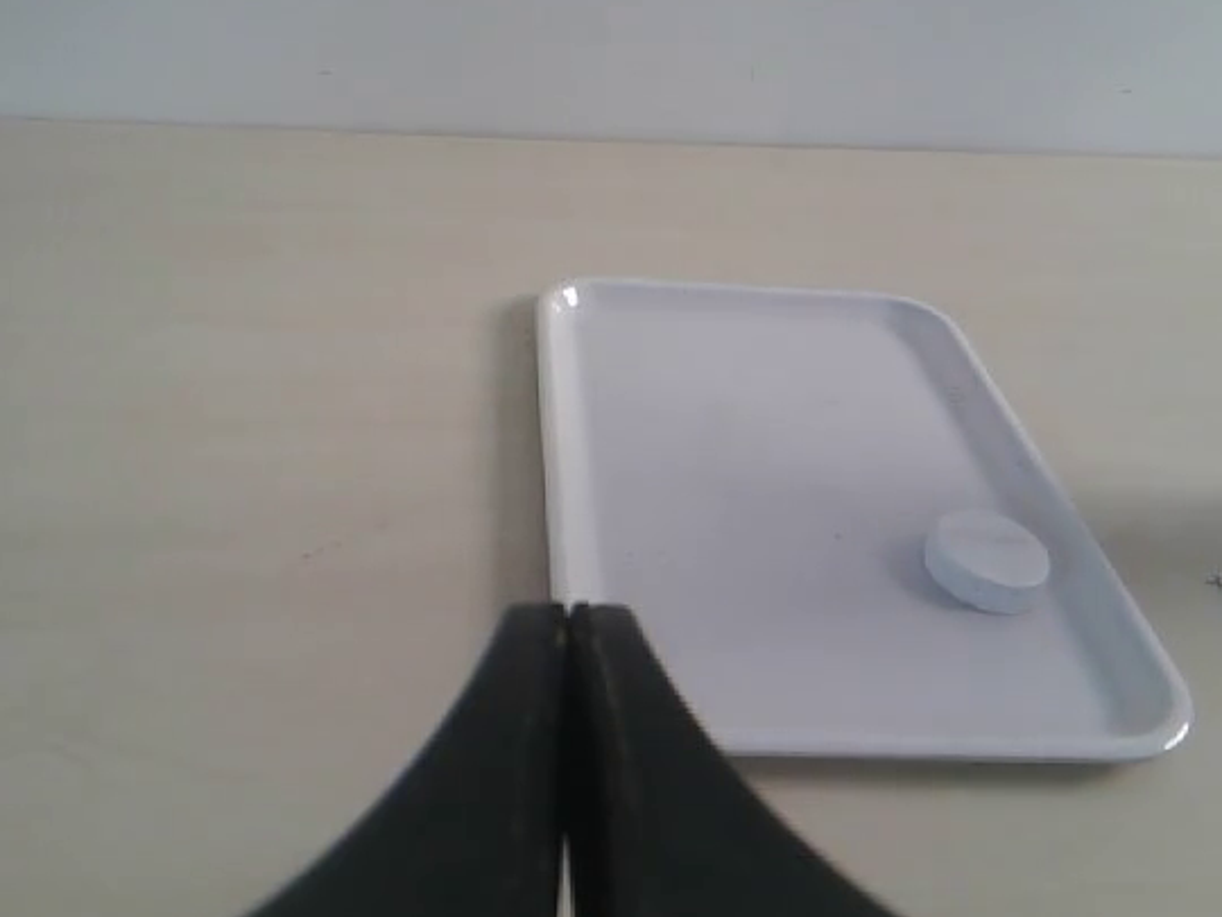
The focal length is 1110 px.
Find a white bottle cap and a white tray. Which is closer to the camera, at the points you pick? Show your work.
White bottle cap: at (980, 553), depth ≈ 37.2 cm
White tray: at (759, 451), depth ≈ 42.6 cm
Depths: 37.2 < 42.6
Answer: white bottle cap
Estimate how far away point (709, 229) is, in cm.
58.3
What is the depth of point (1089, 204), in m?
0.658
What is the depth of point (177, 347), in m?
0.448
